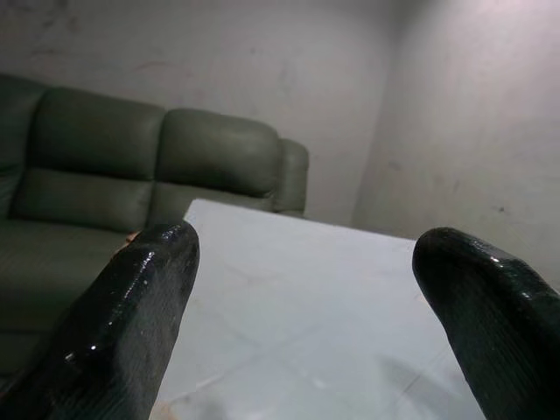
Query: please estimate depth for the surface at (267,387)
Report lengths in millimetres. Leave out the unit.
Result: 281
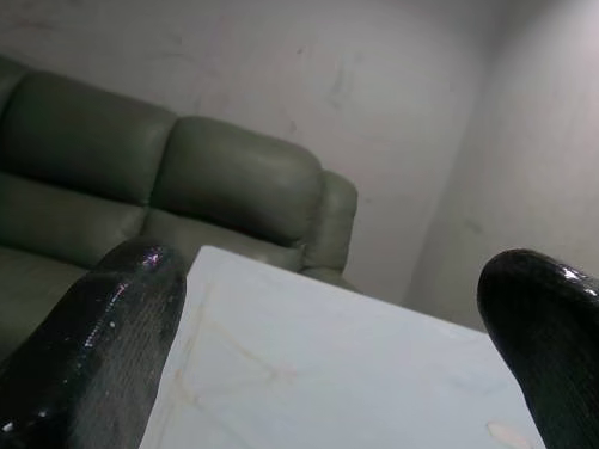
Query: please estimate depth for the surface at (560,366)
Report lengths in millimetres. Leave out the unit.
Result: 77
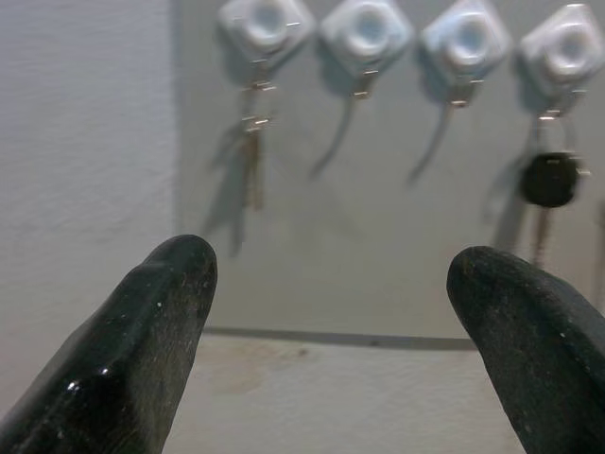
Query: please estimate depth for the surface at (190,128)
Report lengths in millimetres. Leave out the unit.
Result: 230
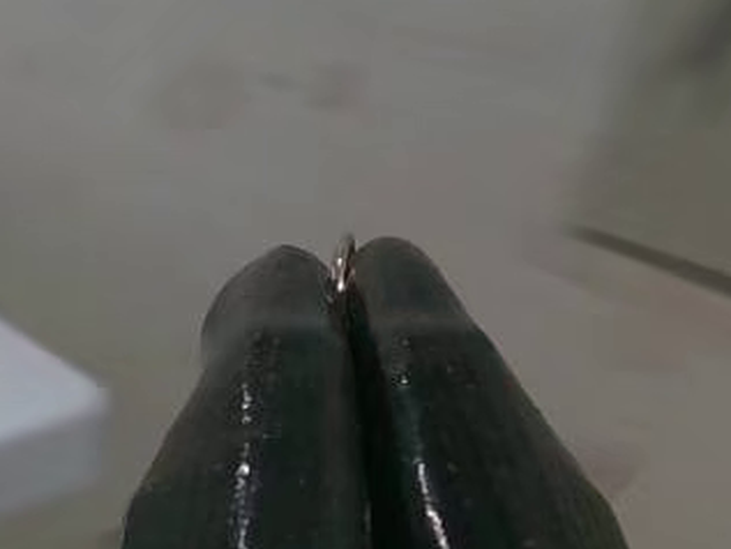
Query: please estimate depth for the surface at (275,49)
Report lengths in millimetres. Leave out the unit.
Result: 495
